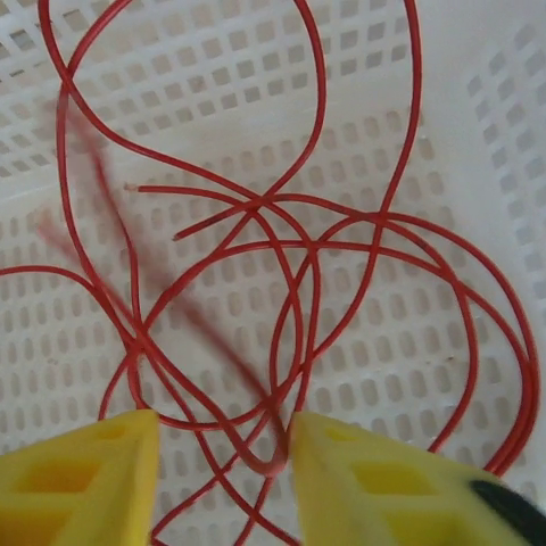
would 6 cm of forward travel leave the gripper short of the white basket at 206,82 yes
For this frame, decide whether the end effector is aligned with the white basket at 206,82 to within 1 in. no
